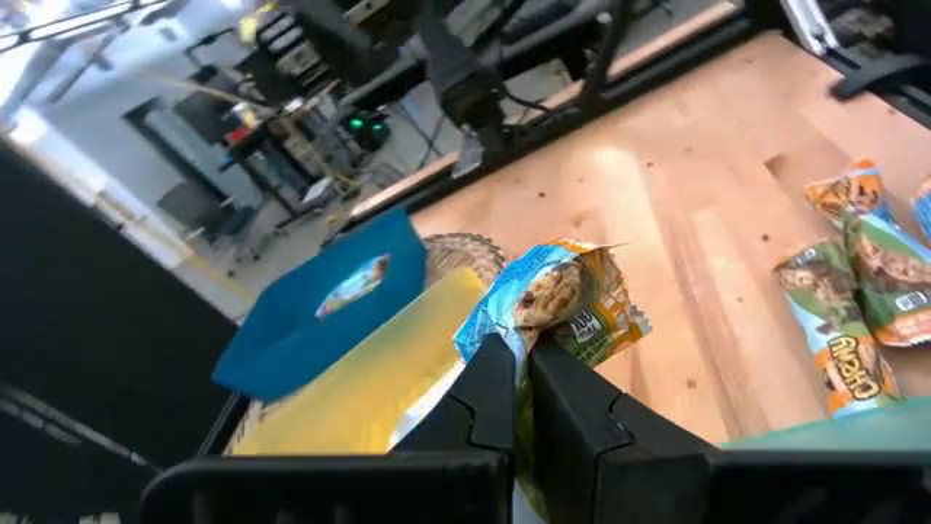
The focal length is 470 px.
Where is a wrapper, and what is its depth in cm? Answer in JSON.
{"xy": [816, 274], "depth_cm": 27.1}
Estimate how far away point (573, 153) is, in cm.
60.0
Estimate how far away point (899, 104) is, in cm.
35.5
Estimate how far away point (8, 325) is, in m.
1.654
